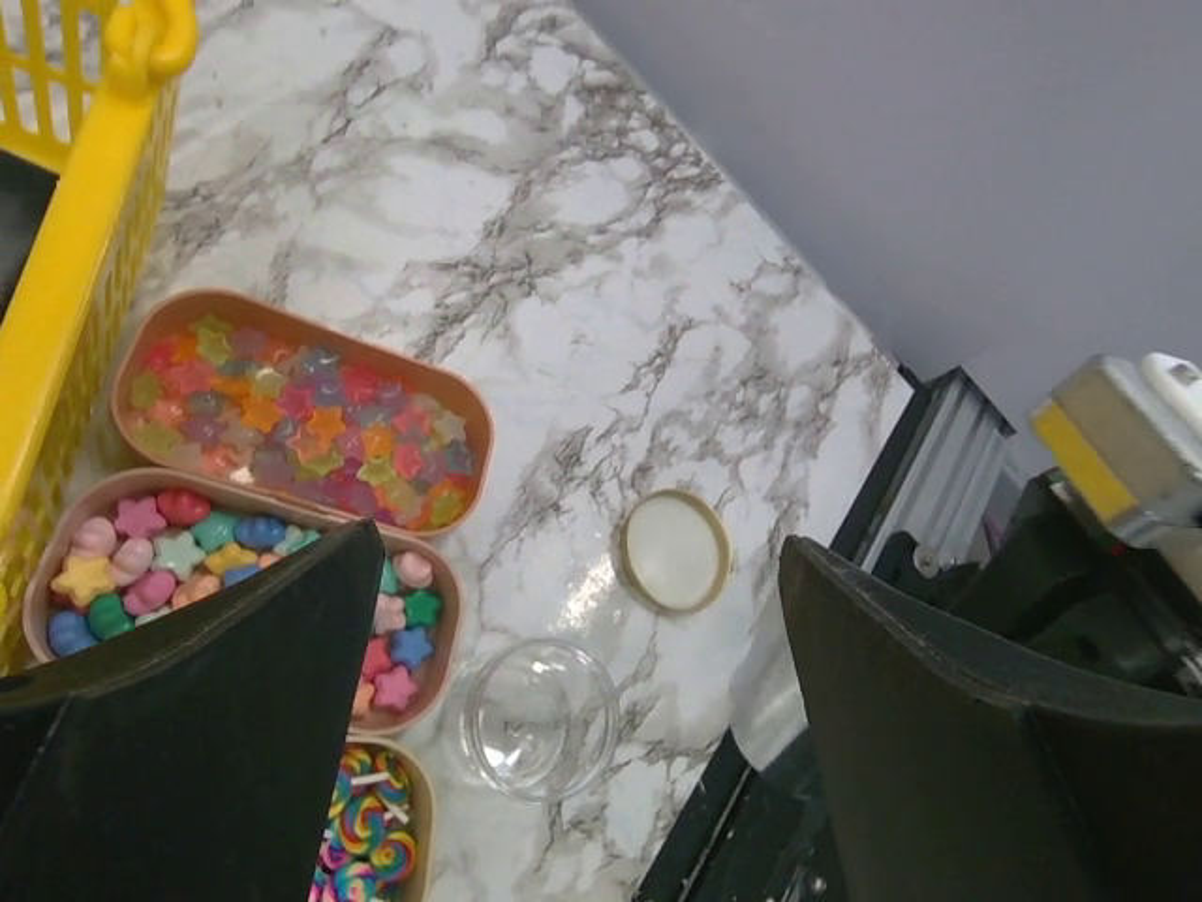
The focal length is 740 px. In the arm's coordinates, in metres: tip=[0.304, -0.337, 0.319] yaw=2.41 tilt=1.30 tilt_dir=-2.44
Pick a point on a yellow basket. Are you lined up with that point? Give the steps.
Yellow basket: pixel (98, 123)
Going straight down, the gripper lands at: (340, 683)
Error right in the picture: about -0.114 m
Error up in the picture: about 0.117 m
Picture right, in the arm's axes = (cos(yaw), sin(yaw)) = (cos(2.41), sin(2.41)) = (-0.744, 0.668)
Picture up, in the arm's axes = (-sin(yaw), cos(yaw)) = (-0.668, -0.744)
Move = error right * picture right + error up * picture up = -0.114 * (-0.744, 0.668) + 0.117 * (-0.668, -0.744) = (0.007, -0.163) m
Target = tip + move = (0.304, -0.337) + (0.007, -0.163) = (0.311, -0.500) m
Distance to move = sqrt(0.007^2 + (-0.163)^2) = 0.163 m
Lined up (within 0.02 m)? 0.163 >= 0.02, so no
